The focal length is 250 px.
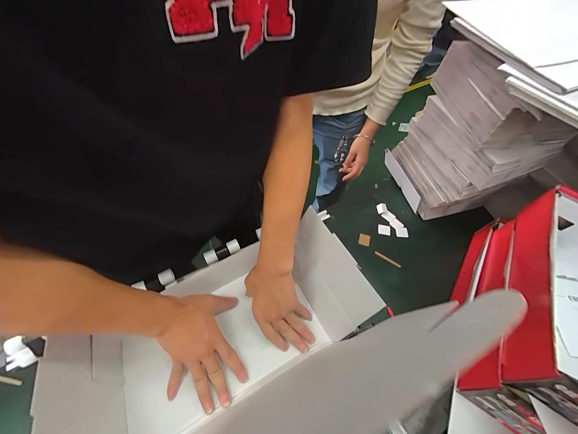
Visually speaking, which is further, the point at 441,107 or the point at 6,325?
the point at 441,107

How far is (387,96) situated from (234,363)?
27.30 inches

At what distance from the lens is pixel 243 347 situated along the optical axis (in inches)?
16.97

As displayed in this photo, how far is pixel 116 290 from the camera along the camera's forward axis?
0.304 metres

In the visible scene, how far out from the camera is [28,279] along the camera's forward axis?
0.229 meters

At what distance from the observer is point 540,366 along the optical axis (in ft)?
0.833

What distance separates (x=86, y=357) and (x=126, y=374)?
0.084m

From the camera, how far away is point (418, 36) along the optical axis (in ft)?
1.838

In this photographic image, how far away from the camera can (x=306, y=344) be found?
42.7 cm

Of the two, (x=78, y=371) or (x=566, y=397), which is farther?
(x=78, y=371)

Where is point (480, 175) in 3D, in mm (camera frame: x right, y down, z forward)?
(322, -70, 427)

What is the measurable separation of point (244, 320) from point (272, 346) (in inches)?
2.69

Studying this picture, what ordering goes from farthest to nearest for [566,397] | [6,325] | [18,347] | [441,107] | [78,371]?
[441,107], [18,347], [78,371], [566,397], [6,325]

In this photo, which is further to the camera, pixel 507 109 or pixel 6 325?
pixel 507 109

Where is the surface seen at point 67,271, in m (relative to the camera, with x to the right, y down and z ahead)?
(-0.226, 0.055, 0.259)

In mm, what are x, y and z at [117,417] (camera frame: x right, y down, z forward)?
(-244, 285, 362)

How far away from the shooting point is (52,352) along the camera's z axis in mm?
310

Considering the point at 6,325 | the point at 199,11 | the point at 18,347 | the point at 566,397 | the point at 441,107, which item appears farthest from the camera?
the point at 441,107

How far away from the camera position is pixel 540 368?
253 mm

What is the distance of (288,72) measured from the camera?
22.6 cm

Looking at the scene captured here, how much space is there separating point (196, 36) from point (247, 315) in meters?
0.429

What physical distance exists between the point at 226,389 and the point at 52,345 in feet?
0.769

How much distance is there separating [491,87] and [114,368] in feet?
2.367
